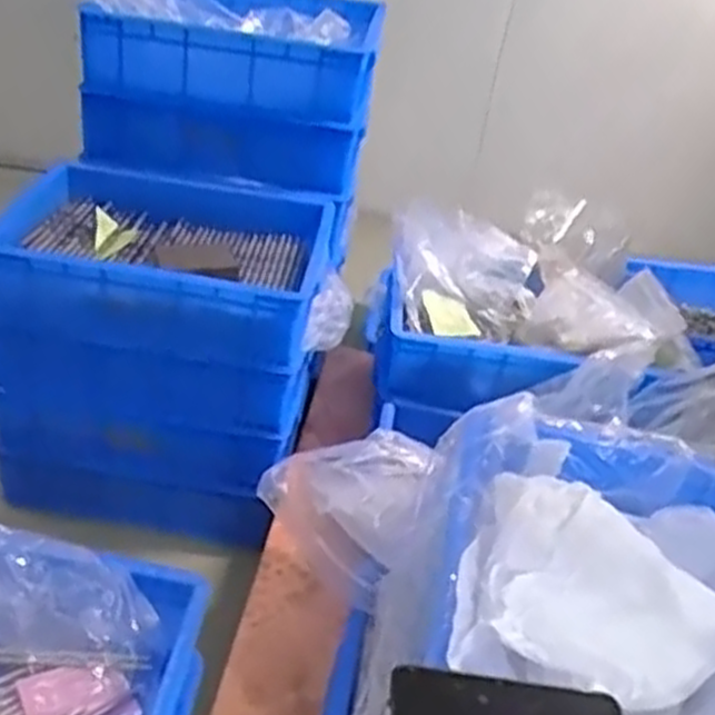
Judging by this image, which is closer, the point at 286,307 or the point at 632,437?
the point at 632,437

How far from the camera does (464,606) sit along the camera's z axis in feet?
2.262

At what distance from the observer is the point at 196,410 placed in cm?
112.6

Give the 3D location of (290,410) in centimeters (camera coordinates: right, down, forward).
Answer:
(-8.6, 6.9, 114.2)

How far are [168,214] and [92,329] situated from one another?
8.63 inches

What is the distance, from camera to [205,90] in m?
1.175

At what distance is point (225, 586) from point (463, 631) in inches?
24.17

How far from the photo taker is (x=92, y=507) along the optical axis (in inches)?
47.43

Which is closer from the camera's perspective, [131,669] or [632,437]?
[131,669]

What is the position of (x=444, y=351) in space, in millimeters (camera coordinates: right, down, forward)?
(113, -7, 1185)

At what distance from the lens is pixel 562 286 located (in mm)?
1249

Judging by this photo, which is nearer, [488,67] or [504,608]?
[504,608]

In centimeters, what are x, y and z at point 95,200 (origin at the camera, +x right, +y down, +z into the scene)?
(-36.0, -21.6, 120.7)

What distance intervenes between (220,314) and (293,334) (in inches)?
3.55

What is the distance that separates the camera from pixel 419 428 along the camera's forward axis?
122.8 centimetres

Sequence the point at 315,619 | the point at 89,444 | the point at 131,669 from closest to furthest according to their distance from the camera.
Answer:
1. the point at 131,669
2. the point at 315,619
3. the point at 89,444

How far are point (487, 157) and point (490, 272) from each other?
82.1cm

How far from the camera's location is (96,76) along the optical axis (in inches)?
46.37

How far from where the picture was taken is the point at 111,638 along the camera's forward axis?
2.400ft

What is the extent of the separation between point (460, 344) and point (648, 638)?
0.531m

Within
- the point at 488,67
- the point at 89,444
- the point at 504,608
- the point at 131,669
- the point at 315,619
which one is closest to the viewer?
the point at 504,608

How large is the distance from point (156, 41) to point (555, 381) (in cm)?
67.7

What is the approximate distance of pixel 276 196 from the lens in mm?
1236
